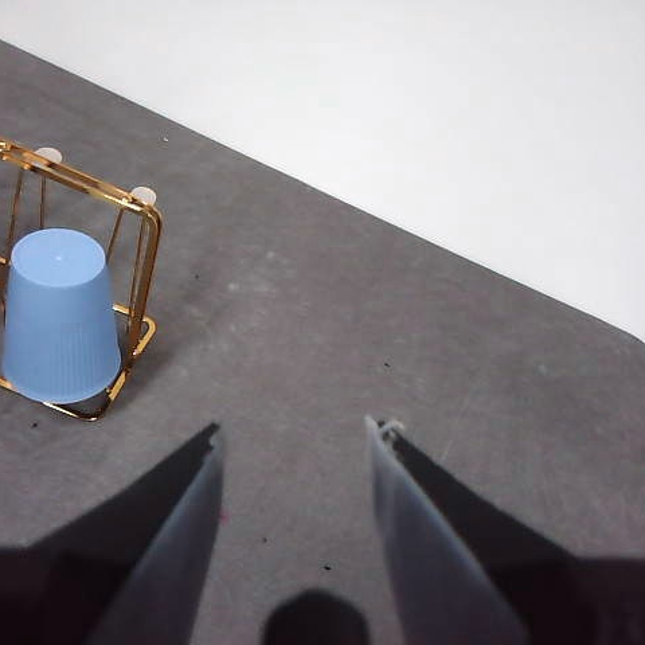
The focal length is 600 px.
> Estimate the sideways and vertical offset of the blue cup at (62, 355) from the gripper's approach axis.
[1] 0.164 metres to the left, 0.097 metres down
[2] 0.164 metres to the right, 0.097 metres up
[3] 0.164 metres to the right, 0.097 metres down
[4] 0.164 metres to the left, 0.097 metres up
[1]
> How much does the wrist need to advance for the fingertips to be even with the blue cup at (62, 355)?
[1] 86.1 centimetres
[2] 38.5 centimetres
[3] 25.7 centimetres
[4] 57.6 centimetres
[3]
